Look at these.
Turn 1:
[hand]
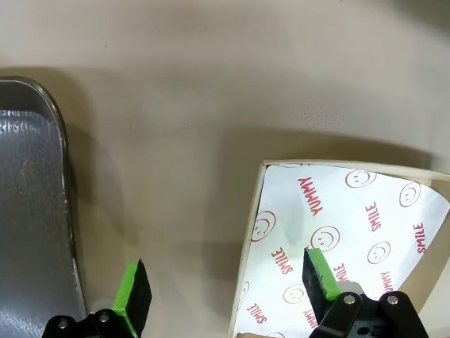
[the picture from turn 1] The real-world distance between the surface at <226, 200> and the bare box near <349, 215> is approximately 70 millimeters.
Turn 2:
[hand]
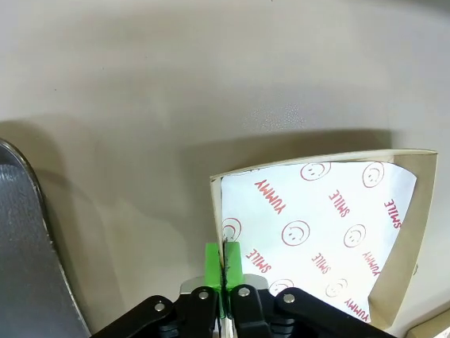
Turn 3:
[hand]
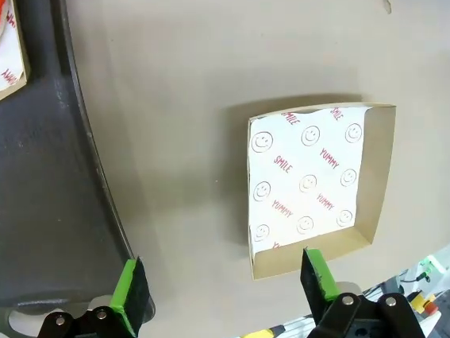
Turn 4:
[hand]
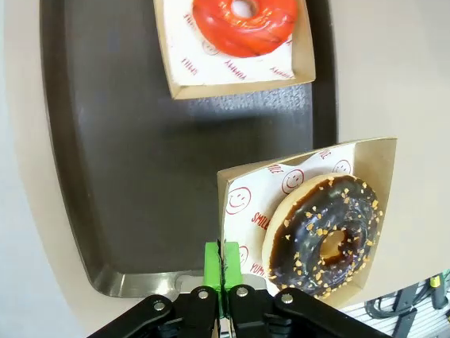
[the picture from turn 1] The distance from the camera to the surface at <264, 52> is 126 millimeters.
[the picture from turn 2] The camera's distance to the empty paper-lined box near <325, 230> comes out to 168 millimeters.
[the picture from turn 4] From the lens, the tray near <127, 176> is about 290 millimeters away.
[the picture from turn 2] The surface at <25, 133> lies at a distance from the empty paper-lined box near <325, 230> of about 184 millimeters.
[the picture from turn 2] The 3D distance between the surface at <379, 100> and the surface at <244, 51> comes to 86 millimeters.
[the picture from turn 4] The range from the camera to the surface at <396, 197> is 336 millimeters.
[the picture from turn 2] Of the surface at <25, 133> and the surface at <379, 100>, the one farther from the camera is the surface at <379, 100>.
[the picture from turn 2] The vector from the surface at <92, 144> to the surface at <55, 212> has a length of 48 millimeters.
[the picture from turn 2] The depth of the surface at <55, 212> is 145 millimeters.
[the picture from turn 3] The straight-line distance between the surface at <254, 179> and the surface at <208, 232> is 61 millimeters.
